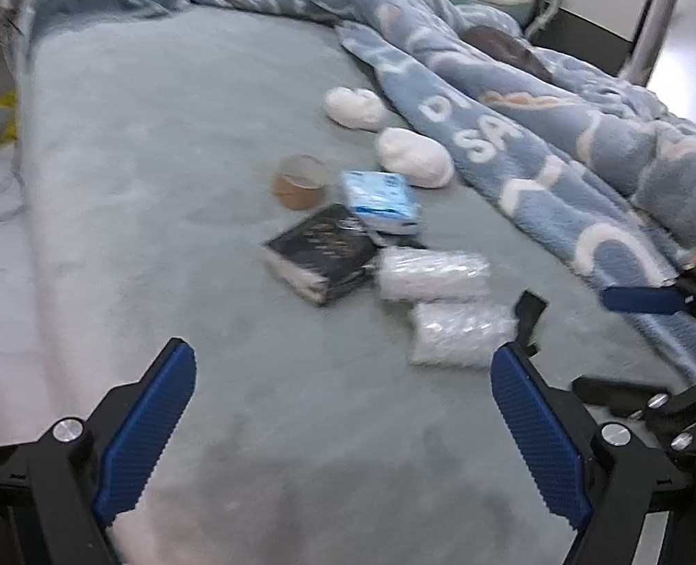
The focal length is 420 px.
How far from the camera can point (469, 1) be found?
152.9 centimetres

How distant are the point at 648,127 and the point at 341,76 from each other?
0.437 m

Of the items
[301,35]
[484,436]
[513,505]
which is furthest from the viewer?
[301,35]

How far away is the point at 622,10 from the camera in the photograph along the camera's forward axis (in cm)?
138.8

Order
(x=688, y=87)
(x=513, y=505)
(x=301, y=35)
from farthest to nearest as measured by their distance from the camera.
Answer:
(x=688, y=87), (x=301, y=35), (x=513, y=505)

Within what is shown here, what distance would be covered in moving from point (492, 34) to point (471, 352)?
82.0 cm

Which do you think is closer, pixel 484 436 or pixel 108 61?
pixel 484 436

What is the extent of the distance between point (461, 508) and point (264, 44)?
2.412 ft

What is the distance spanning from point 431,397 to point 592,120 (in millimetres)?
356

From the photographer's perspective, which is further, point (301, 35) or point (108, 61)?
point (301, 35)

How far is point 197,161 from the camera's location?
0.348 metres

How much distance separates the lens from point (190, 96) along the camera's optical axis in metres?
0.441

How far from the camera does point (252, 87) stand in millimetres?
492

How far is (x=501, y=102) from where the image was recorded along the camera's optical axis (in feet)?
1.503

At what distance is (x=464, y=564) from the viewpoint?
0.515 ft

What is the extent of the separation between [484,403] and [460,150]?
286 millimetres

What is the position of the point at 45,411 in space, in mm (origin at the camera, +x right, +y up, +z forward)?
(-491, -231, 544)

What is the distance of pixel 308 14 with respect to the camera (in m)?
0.842

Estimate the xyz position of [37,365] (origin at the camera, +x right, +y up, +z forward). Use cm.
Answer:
(-54.4, -16.5, 59.3)

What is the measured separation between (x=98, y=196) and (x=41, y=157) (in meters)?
0.144

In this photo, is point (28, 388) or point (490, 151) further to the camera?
point (28, 388)

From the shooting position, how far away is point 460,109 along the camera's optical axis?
44.3 cm

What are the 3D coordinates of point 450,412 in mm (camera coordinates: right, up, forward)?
(55, -72, 219)
